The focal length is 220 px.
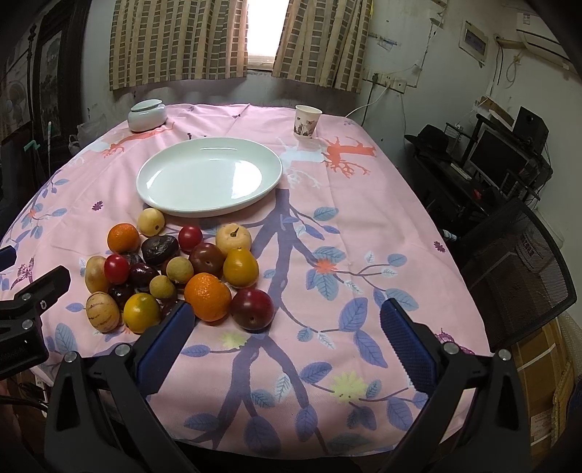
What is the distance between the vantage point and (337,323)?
216 mm

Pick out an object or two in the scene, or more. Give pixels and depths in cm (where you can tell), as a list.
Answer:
- paper cup (307, 122): 53.3 cm
- lidded pale ceramic jar (147, 115): 51.2 cm
- mesh chair (516, 277)
- empty pale green oval plate (209, 175): 37.8 cm

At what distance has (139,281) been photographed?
0.197 meters

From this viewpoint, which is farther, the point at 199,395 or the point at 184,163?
the point at 184,163

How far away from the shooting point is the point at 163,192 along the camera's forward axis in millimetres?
327

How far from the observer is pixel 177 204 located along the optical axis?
311 mm

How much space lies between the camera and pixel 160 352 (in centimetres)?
6.9

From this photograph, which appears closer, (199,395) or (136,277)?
(199,395)

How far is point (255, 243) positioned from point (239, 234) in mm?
33

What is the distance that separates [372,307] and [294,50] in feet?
3.936

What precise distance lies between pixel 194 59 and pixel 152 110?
1.935 ft

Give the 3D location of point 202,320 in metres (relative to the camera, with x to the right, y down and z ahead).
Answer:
(-0.082, 0.078, 0.192)

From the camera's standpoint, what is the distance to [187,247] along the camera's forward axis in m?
0.251

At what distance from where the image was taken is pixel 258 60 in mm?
957

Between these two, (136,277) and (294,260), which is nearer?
(136,277)

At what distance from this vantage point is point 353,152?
0.520 m

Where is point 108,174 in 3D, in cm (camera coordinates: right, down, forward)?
(-39.1, -13.8, 35.9)

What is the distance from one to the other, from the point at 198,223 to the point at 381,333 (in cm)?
27.0
